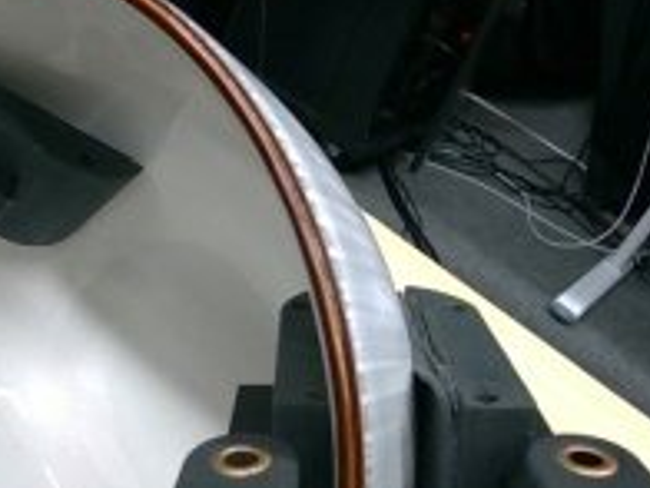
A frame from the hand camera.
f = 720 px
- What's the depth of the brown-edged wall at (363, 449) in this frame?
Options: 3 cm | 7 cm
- 7 cm
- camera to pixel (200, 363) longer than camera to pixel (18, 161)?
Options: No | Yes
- Yes
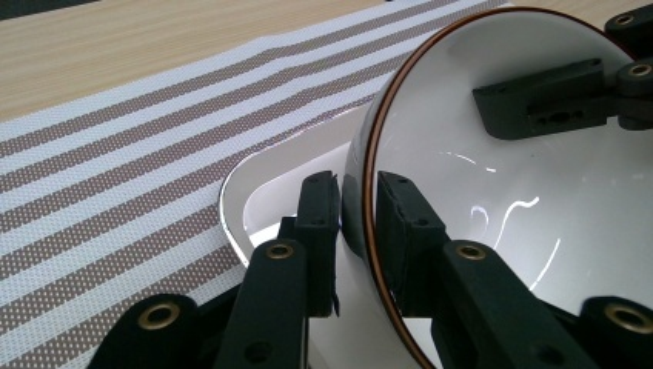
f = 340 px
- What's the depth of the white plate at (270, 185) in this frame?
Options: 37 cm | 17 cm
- 17 cm
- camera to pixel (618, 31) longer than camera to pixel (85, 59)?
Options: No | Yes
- No
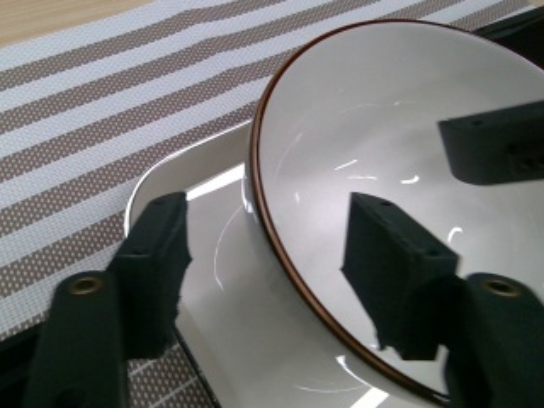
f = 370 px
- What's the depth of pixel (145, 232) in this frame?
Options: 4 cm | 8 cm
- 8 cm
